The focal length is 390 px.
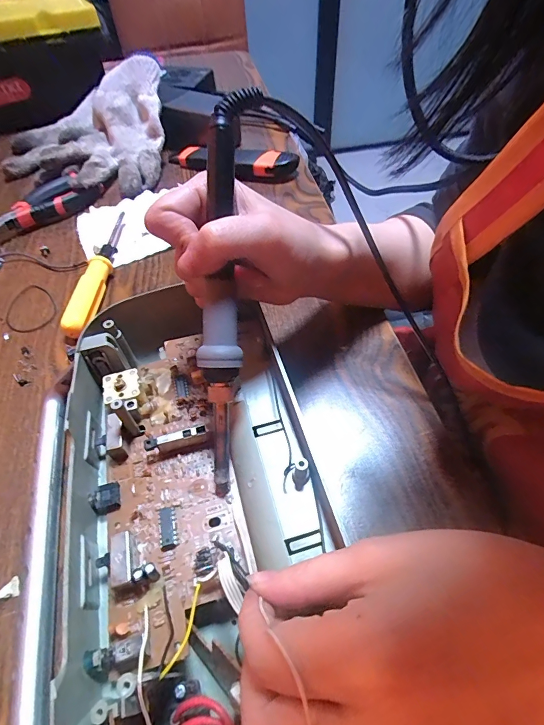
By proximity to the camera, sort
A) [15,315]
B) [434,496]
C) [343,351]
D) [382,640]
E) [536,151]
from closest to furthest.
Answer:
1. [382,640]
2. [536,151]
3. [434,496]
4. [343,351]
5. [15,315]

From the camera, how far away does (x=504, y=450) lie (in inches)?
10.25

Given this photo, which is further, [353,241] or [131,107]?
[131,107]

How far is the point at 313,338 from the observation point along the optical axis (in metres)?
0.304

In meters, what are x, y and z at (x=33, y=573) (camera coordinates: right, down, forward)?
(-0.119, 0.105, 0.195)

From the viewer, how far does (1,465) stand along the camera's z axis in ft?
0.807

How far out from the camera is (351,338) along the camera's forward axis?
302 mm

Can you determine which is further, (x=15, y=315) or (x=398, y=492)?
(x=15, y=315)

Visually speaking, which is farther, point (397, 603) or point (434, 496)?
point (434, 496)

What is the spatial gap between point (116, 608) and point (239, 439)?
0.094 metres

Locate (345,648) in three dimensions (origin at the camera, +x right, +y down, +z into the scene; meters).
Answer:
(0.020, 0.076, 0.104)

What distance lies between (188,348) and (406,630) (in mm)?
206

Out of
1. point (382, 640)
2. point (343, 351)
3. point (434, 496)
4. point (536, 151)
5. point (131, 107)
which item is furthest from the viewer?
point (131, 107)

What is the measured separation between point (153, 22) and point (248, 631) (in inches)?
46.07

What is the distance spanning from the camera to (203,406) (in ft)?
0.793

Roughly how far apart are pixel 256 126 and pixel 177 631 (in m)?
0.572

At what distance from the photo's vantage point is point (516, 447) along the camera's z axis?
254 mm

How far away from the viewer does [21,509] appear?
229mm

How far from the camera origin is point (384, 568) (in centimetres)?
13.4

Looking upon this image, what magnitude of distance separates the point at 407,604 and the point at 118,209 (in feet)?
1.482

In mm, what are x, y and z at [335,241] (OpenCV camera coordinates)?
(38, -73, 235)

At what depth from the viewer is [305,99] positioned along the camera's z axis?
1584 mm

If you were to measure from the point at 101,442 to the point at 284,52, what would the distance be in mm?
1603
